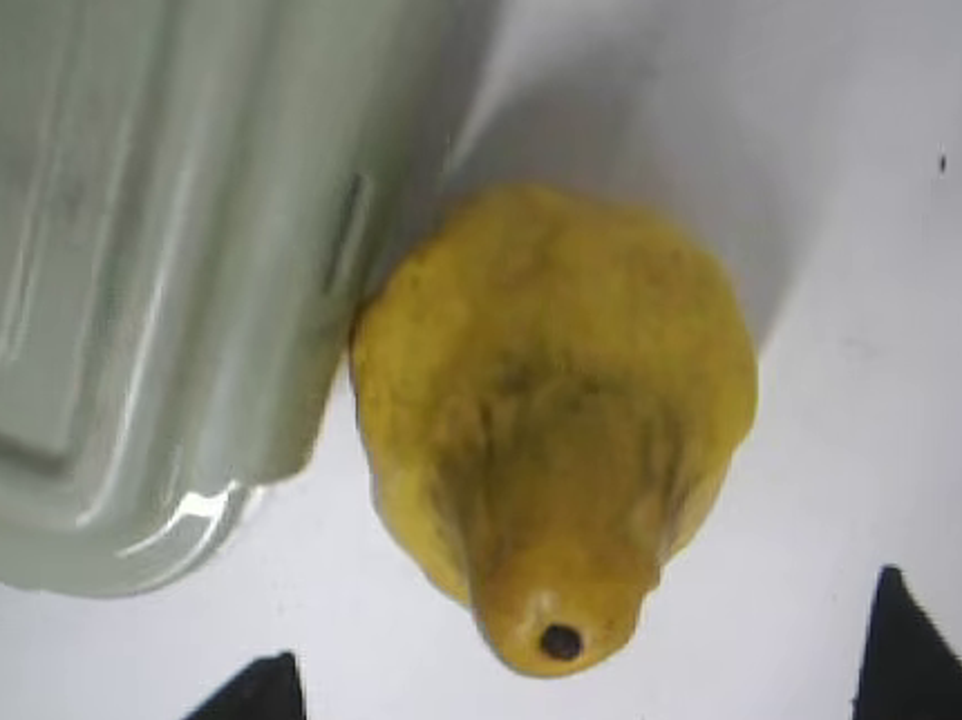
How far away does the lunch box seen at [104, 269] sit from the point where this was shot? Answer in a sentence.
Its depth is about 0.158 m.
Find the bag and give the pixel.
I don't see any bag in this image.
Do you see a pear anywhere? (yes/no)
Yes.
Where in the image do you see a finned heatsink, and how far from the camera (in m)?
I don't see a finned heatsink.
